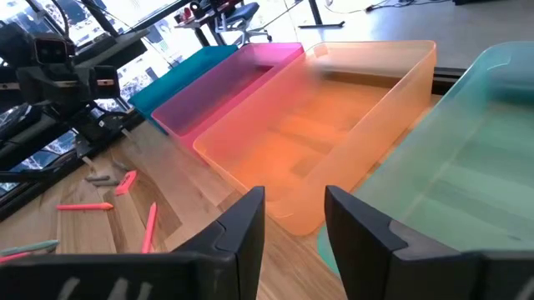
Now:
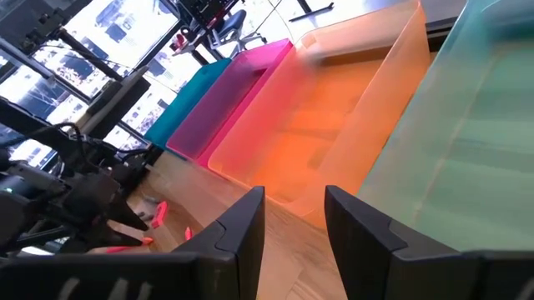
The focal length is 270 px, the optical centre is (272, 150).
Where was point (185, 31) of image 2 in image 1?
[194, 6]
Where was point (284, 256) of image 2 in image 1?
hidden
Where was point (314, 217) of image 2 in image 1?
[290, 221]
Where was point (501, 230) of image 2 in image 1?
hidden
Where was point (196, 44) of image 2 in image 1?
[202, 23]
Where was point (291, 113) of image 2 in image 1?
[286, 116]
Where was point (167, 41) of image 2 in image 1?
[173, 11]
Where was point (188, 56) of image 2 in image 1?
[190, 32]
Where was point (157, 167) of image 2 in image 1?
[134, 134]
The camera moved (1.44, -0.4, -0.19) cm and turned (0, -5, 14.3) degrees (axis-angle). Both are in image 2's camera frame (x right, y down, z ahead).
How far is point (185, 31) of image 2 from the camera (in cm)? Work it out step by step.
Same point in image 1: (194, 6)
Lens distortion: small
Corrected for the turn = (194, 6) rotated by (0, 5, -14.3) degrees = (187, 30)
Shift in x = 187 - 185 = 2 px, too small to triangulate
Depth by eye ~ 260.0 cm
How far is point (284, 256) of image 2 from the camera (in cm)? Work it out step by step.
Same point in image 1: hidden, so can't triangulate
Depth by eye ~ 27.2 cm
